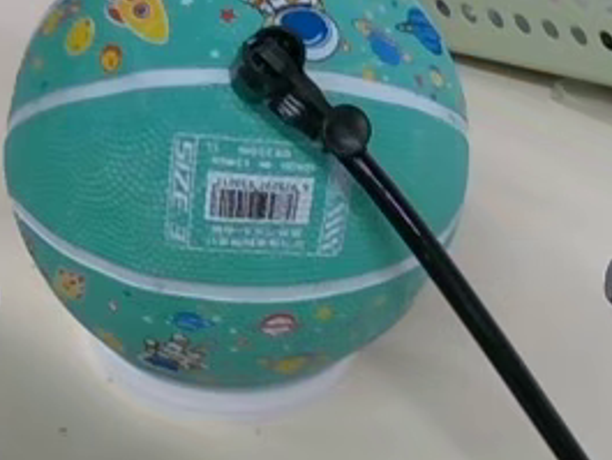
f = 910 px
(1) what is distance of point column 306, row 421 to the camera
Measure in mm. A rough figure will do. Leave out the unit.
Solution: 321
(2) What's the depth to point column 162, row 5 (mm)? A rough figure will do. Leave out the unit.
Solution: 268
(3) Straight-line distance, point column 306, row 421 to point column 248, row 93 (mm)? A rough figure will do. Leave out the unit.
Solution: 127
